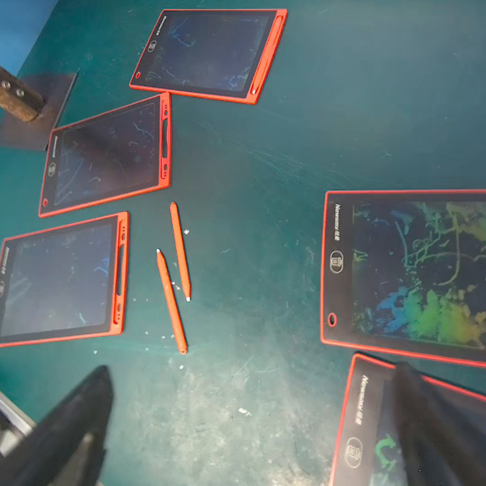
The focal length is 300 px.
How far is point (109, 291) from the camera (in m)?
0.384
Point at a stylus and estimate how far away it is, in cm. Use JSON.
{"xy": [160, 259], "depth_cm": 37.4}
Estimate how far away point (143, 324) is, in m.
0.359
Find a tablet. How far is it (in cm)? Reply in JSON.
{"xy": [477, 278], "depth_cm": 27.3}
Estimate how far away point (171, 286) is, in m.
0.362
